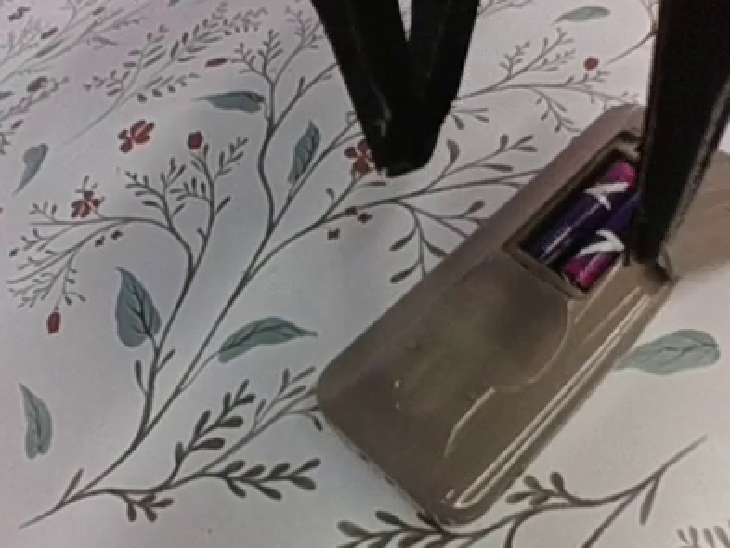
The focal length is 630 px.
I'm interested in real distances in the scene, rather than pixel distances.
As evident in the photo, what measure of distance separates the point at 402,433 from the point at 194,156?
0.446ft

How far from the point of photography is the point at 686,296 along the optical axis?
0.514ft

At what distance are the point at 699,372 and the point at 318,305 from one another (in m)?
0.103

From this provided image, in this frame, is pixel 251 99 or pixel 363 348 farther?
pixel 251 99

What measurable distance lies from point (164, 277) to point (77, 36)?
0.191 m

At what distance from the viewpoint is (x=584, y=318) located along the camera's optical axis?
135 mm

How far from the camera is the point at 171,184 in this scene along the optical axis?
0.698ft

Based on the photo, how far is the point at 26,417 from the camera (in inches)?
6.59

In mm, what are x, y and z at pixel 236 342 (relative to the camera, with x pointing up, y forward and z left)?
(-19, 171, 35)

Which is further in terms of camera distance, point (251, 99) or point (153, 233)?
point (251, 99)

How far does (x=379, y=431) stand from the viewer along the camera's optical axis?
131 mm

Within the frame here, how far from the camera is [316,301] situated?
17.4cm

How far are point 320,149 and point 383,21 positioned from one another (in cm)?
10.9

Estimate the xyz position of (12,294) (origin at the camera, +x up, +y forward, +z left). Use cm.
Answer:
(-0.5, 19.7, 12.2)

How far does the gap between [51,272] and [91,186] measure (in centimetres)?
3.9

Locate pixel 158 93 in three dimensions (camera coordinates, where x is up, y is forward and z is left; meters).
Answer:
(0.075, 0.247, 0.085)

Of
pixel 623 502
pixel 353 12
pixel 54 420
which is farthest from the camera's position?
pixel 54 420

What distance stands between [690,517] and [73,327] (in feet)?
0.591

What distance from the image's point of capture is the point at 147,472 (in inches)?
5.98

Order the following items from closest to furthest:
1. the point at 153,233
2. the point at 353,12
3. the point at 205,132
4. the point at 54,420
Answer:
the point at 353,12 < the point at 54,420 < the point at 153,233 < the point at 205,132

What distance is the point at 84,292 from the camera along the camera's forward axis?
191 mm

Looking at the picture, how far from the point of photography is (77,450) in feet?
0.520

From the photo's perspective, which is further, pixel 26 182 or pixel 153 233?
pixel 26 182
